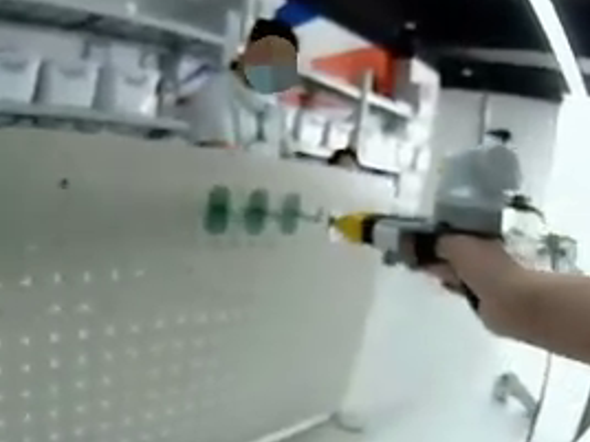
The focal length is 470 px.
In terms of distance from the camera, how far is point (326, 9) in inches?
155.39

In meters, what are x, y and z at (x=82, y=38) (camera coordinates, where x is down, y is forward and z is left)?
(-1.171, 2.534, 1.243)

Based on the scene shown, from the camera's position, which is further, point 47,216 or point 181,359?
point 181,359

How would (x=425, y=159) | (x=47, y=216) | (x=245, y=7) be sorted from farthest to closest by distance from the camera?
(x=425, y=159) → (x=245, y=7) → (x=47, y=216)

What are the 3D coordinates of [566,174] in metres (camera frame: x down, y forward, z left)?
(-0.588, 4.763, -3.203)

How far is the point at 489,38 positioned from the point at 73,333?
4.860 m

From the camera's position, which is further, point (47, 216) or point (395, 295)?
point (395, 295)

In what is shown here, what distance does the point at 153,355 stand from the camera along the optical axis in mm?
416

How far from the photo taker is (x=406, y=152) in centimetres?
484.1

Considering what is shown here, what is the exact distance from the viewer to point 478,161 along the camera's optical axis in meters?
0.363

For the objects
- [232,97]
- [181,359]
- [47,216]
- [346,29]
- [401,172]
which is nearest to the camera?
[47,216]

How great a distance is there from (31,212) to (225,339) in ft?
0.832

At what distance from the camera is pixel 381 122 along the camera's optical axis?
14.816ft

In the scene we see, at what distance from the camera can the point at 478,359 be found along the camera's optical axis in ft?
3.548

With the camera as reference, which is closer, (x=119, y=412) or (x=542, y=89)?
(x=119, y=412)

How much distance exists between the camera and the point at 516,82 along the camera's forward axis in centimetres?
511.9

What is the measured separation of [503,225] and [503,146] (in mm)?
64

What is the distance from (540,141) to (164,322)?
18.457 feet

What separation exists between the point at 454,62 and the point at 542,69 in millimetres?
1126

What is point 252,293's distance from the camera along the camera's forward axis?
1.634 feet

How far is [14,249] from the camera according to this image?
0.300 m

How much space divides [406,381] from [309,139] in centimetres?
275.4

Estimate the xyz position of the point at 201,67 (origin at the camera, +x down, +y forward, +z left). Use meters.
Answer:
(-1.095, 3.143, 0.615)
